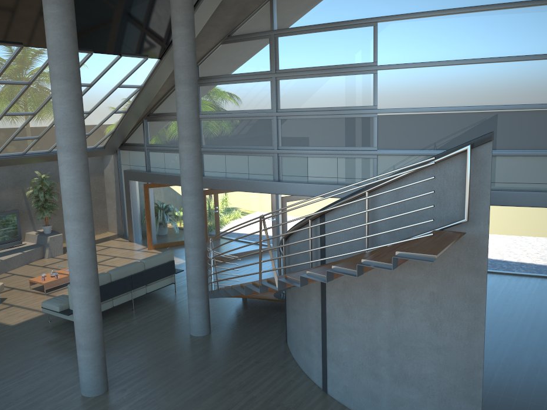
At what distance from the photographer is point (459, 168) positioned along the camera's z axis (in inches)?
211

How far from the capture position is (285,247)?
812 cm

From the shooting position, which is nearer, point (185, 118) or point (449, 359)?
point (449, 359)

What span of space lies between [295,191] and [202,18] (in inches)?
170

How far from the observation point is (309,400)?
7.12 m

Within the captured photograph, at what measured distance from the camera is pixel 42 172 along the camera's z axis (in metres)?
15.7

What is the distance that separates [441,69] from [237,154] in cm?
530

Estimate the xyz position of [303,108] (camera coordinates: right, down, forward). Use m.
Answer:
(0.68, -2.22, 11.89)

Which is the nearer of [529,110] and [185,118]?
[185,118]

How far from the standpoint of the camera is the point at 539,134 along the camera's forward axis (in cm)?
986

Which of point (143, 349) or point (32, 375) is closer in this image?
point (32, 375)

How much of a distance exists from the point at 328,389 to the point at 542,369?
3.28 meters

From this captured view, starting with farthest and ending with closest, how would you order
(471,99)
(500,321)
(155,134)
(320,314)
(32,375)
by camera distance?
(155,134), (471,99), (500,321), (32,375), (320,314)

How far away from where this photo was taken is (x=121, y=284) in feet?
33.8

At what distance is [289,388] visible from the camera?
24.5 feet

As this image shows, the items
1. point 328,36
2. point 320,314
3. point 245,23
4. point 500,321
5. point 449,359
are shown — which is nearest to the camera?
point 449,359

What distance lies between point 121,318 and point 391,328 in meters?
5.99

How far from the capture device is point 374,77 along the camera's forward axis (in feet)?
35.8

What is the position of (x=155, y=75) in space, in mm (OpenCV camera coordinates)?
(-2905, -3186, 12760)

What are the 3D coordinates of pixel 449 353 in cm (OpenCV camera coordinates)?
(194, 163, 574)

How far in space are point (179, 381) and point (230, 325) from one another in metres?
2.09

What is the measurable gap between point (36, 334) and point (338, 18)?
8754 millimetres

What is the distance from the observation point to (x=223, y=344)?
8.92 metres
